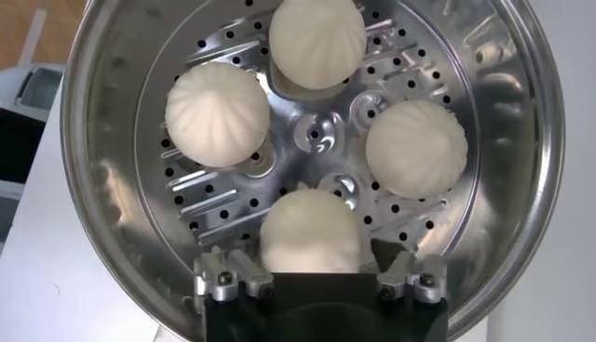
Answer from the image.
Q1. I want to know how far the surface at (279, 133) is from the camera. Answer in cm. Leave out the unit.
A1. 25

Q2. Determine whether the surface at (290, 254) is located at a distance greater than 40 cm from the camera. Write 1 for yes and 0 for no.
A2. 0

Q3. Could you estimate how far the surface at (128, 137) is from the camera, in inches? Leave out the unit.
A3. 9

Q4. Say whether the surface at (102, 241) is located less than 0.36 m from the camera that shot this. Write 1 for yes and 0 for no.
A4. 1

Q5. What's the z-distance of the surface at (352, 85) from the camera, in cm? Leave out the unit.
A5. 25

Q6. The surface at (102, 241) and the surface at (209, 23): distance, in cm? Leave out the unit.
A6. 18

